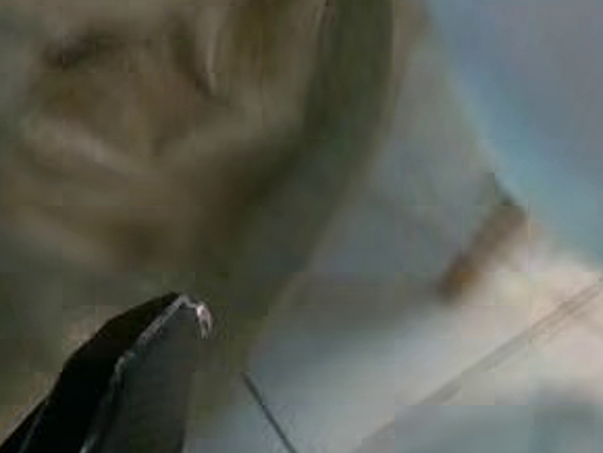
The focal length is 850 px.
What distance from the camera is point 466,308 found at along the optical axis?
2.301 feet

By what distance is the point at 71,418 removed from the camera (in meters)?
0.08

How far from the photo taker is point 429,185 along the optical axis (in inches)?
29.11

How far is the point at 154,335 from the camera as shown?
0.10 m

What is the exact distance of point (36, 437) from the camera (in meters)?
0.08

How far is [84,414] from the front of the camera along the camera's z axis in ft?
0.27

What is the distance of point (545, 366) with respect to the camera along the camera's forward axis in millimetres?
678
